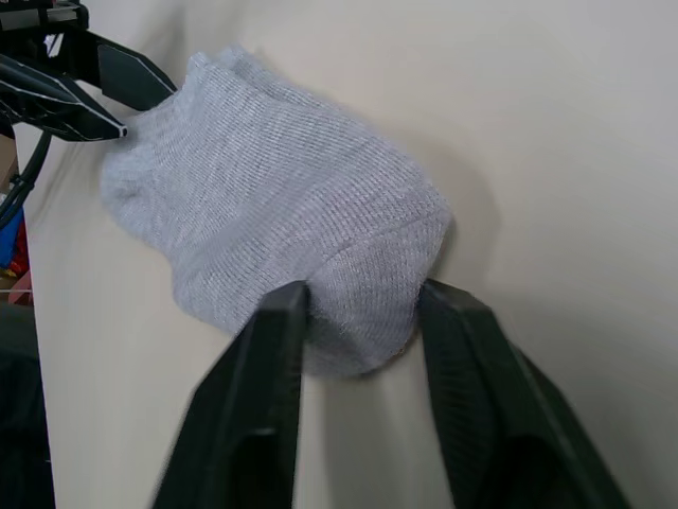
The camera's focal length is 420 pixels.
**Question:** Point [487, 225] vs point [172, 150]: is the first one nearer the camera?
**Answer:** yes

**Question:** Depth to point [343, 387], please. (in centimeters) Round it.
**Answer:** Somewhere near 11 cm.

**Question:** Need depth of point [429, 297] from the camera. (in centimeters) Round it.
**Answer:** It's about 8 cm away.

